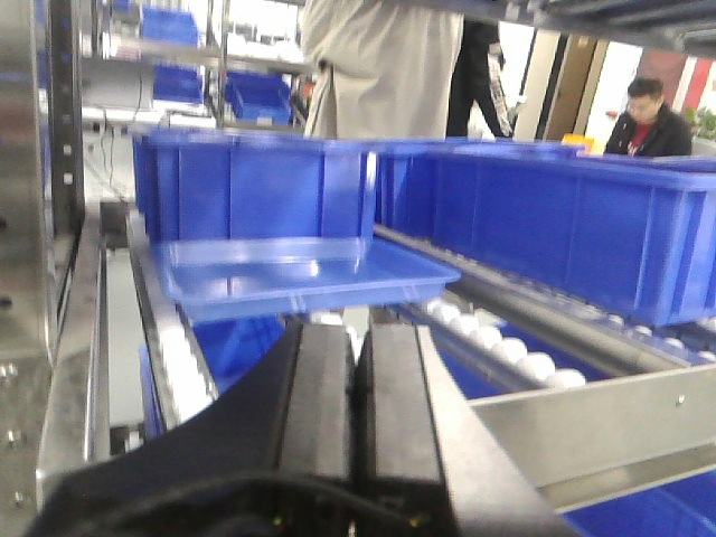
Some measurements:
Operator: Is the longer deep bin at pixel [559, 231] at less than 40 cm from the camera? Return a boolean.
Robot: false
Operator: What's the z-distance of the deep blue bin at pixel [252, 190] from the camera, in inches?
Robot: 30.0 in
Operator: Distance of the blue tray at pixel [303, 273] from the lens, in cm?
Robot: 70.4 cm
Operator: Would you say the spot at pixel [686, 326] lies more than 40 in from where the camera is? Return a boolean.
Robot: false
